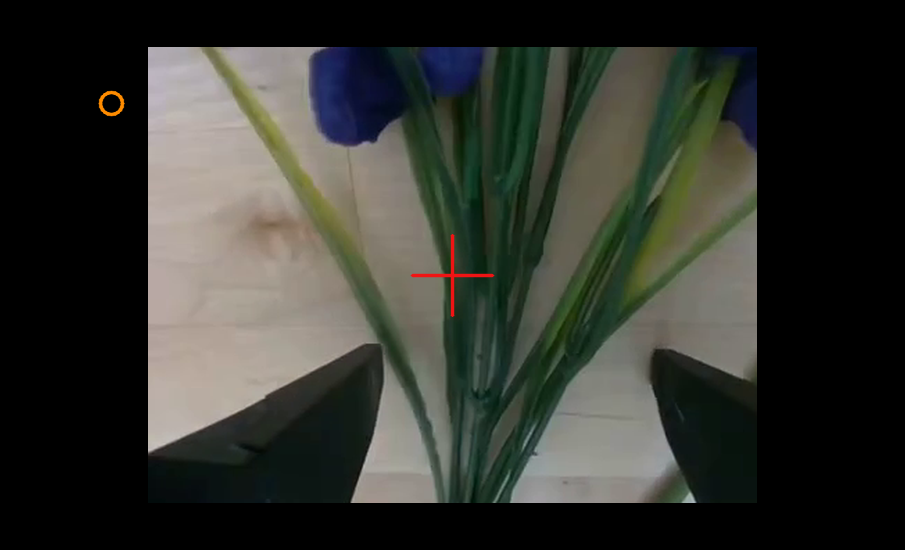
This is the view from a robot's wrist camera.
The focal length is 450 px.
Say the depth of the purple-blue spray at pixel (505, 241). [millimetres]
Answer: 97 mm
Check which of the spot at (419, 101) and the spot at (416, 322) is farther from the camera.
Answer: the spot at (416, 322)
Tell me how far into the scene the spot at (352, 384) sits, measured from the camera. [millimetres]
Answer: 84 mm
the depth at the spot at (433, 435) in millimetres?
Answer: 126 mm
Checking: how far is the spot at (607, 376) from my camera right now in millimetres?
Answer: 114 mm
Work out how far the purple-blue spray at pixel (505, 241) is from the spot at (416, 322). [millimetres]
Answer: 34 mm
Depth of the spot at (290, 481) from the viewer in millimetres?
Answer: 63 mm
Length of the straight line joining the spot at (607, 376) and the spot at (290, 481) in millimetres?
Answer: 81 mm
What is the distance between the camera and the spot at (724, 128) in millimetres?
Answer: 89 mm
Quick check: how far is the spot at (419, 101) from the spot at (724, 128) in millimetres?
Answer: 62 mm
